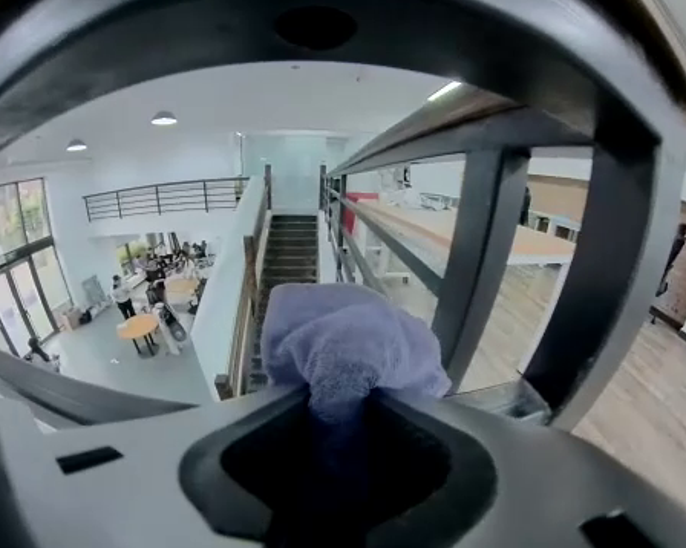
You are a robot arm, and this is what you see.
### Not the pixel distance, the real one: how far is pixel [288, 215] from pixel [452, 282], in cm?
605.7 cm.

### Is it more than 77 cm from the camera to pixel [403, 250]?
No.

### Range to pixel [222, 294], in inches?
122.0 in.

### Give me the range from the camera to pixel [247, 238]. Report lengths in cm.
407.6 cm.

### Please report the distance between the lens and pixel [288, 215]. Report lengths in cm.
590.7 cm.

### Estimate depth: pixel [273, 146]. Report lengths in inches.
262.0 in.

